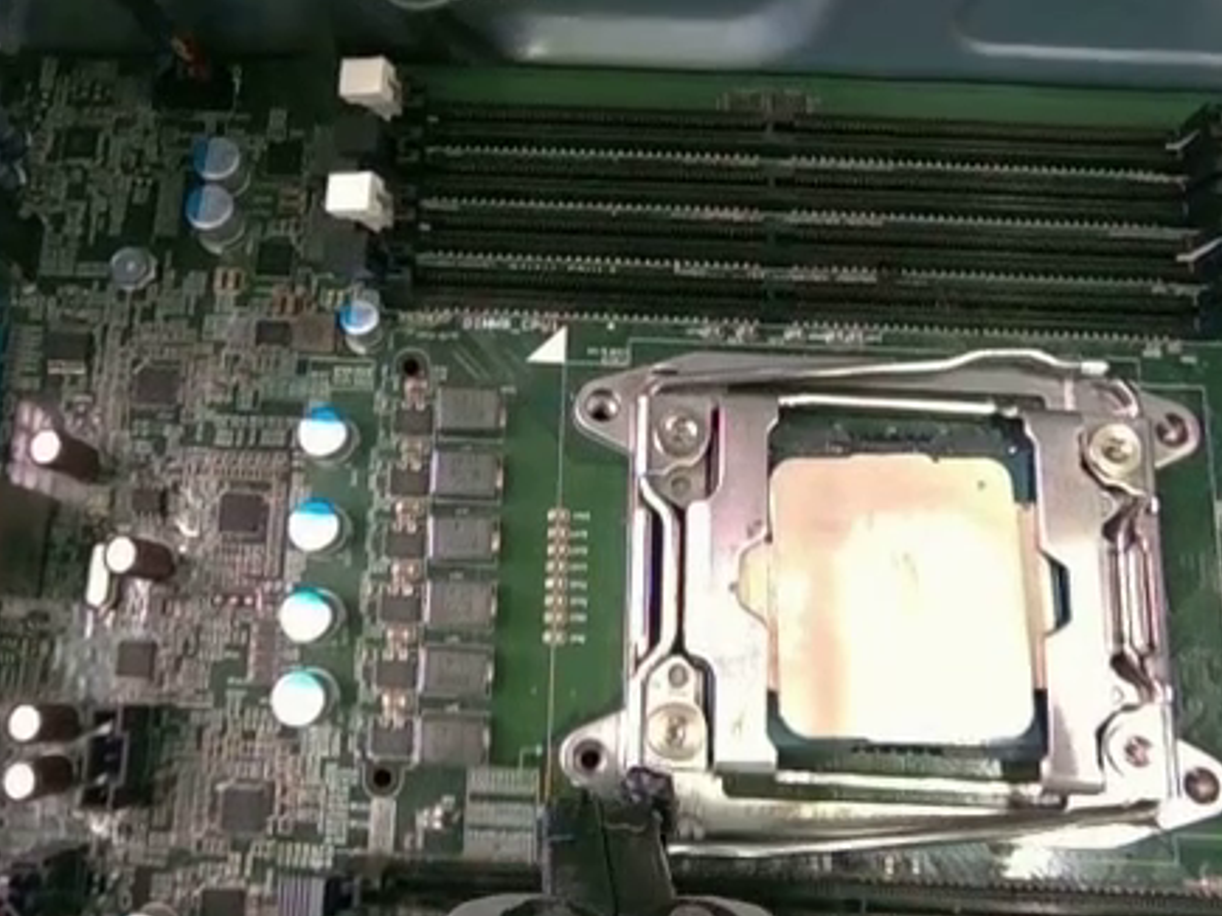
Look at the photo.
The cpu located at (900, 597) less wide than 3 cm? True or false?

False

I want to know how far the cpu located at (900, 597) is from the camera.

The cpu located at (900, 597) sits about 17.0 cm away.

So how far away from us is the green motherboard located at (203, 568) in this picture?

That's 18.2 cm.

